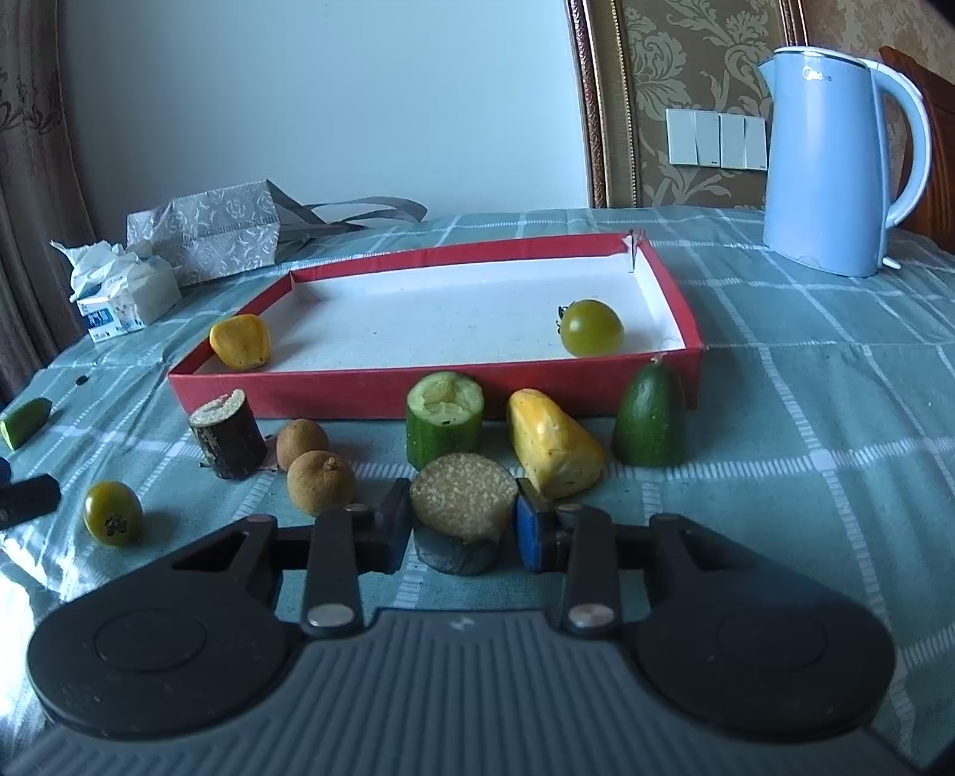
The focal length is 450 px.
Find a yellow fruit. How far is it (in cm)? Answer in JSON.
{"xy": [561, 459], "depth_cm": 16.1}
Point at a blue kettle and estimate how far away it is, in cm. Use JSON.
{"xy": [813, 227], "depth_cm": 31.9}
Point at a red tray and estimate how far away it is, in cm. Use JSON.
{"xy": [359, 329], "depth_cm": 32.6}
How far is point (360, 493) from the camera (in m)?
0.194
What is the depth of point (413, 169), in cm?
72.7
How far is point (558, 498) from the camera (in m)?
0.170
